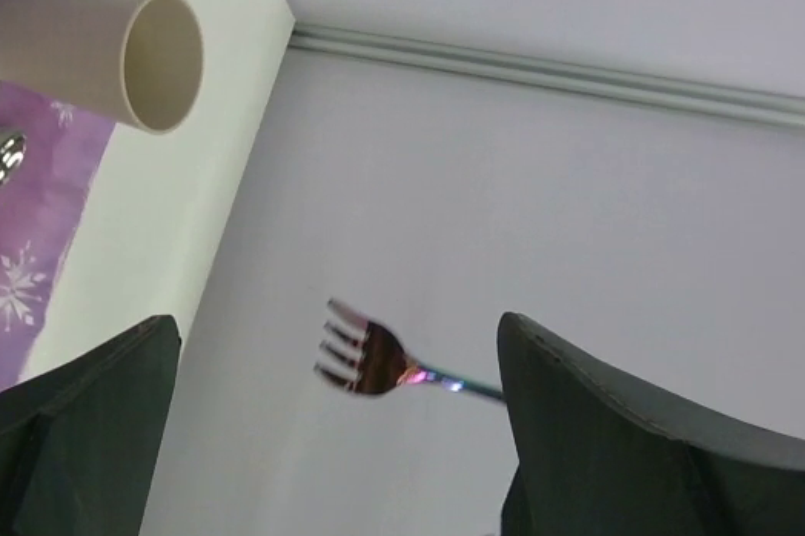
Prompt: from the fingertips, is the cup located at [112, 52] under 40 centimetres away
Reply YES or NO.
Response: YES.

